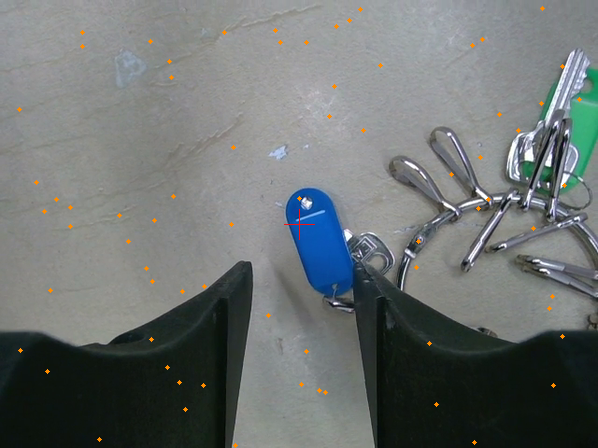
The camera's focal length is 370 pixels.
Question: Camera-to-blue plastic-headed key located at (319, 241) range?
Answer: The depth is 0.158 meters.

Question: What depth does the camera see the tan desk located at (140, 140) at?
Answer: 0.178 meters.

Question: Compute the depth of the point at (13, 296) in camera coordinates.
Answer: The depth is 0.202 meters.

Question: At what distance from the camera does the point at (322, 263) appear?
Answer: I'd say 0.159 meters.

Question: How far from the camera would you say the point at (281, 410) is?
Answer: Somewhere near 0.178 meters.

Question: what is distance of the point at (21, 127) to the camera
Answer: Roughly 0.190 meters.

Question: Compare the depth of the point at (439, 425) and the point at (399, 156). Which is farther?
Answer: The point at (399, 156), by depth.

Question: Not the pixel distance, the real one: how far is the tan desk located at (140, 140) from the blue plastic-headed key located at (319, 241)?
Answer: Best guess: 0.101 meters.

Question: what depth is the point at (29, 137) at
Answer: I'd estimate 0.190 meters.

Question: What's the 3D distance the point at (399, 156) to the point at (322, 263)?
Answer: It comes to 0.055 meters.

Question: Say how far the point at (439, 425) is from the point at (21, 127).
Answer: Looks like 0.231 meters.

